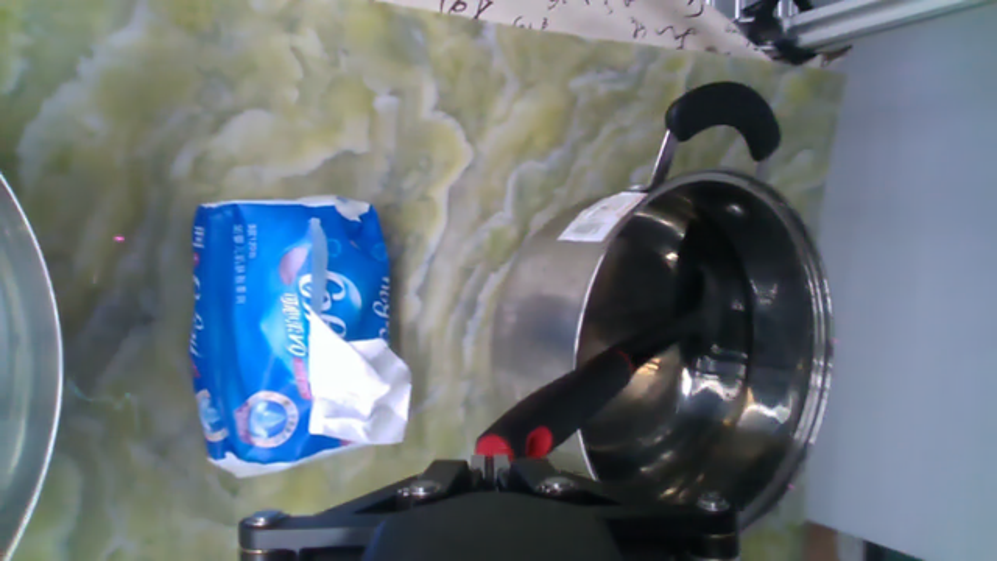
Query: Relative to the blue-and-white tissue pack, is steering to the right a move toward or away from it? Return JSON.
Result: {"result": "away from"}
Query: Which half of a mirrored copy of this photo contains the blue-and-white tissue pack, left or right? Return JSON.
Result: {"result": "right"}
